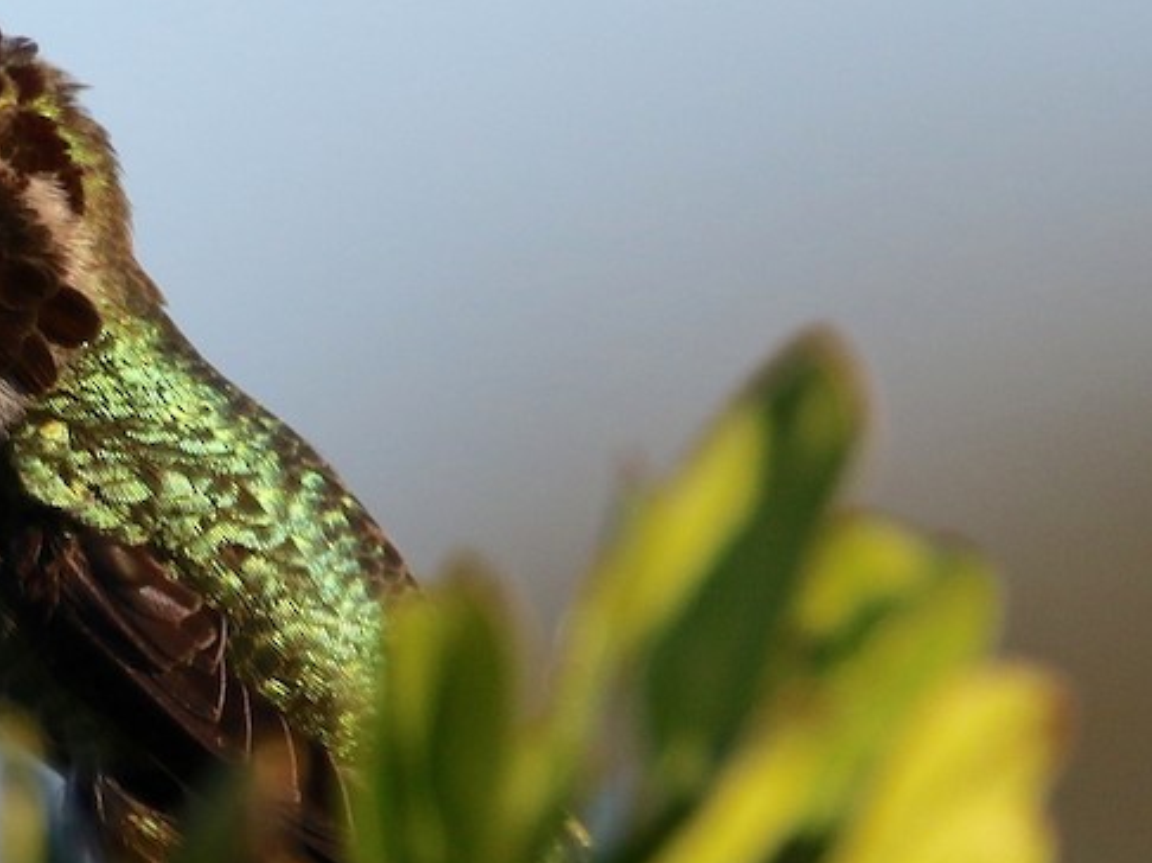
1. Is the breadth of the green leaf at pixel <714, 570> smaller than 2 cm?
Yes
